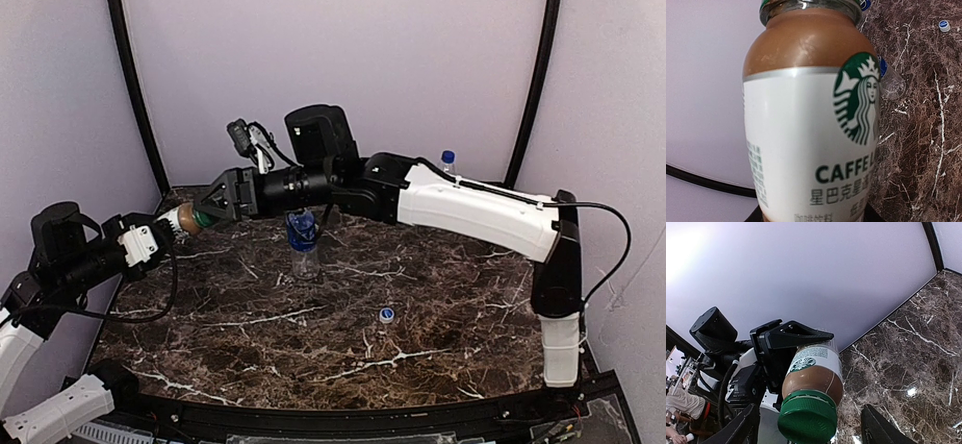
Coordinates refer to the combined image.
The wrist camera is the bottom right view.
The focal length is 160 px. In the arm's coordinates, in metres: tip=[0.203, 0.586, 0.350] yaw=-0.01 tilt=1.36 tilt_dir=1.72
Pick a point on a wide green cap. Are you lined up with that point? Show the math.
Wide green cap: pixel (807, 421)
Where the gripper would land if lowered straight down: (810, 413)
Offset right in the image ≈ -0.001 m
Offset up in the image ≈ -0.005 m
Image right, in the arm's axes = (cos(yaw), sin(yaw)) = (cos(-0.01), sin(-0.01)) = (1.000, -0.010)
Image up, in the arm's axes = (-sin(yaw), cos(yaw)) = (0.010, 1.000)
Move = offset right × image right + offset up × image up = -0.001 × (1.000, -0.010) + (-0.005) × (0.010, 1.000) = (-0.001, -0.005) m
New position = tip + move = (0.203, 0.586) + (-0.001, -0.005) = (0.202, 0.581) m
Distance to move = √((-0.001)² + (-0.005)²) = 0.005 m
Lined up (within 0.02 m)? 0.005 < 0.02, so yes
